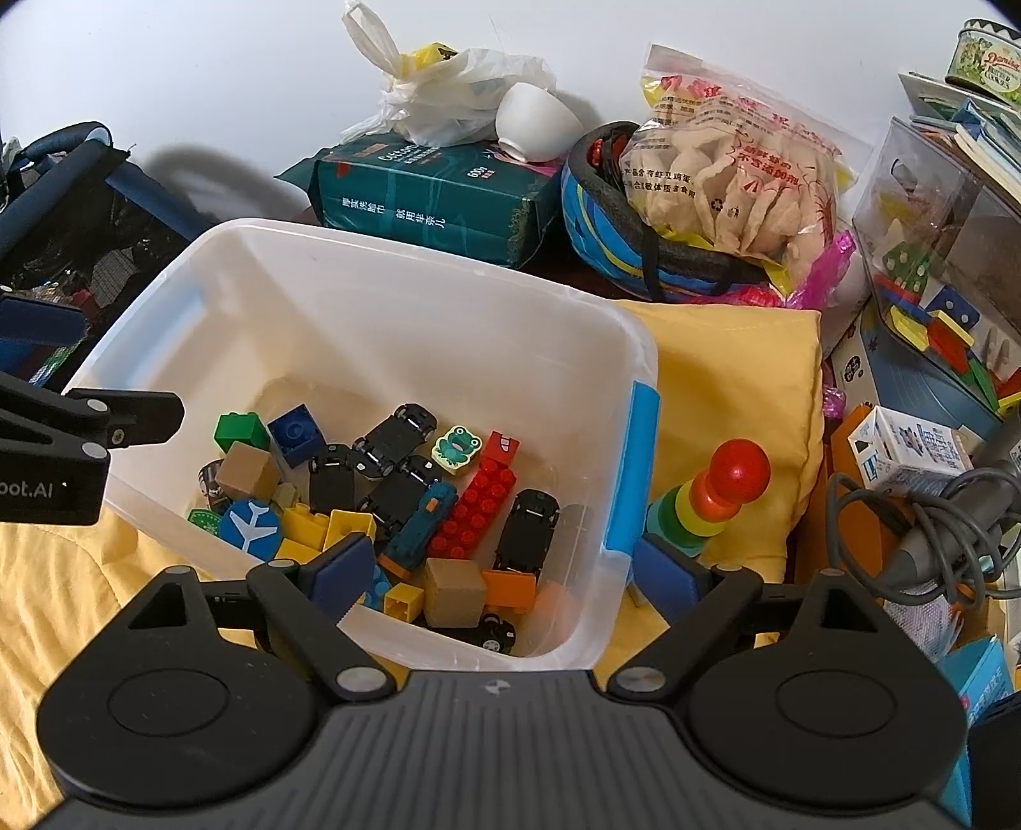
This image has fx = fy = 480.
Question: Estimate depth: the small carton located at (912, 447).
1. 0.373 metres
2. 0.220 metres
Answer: 2.

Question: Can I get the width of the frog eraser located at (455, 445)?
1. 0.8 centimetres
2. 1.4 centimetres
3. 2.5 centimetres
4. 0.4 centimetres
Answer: 3.

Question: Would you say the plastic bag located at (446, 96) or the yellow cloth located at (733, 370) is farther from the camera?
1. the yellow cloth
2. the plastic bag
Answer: 2.

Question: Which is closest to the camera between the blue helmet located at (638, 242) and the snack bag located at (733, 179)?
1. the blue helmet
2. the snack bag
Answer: 2.

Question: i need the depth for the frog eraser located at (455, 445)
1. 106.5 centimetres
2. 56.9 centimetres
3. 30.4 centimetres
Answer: 3.

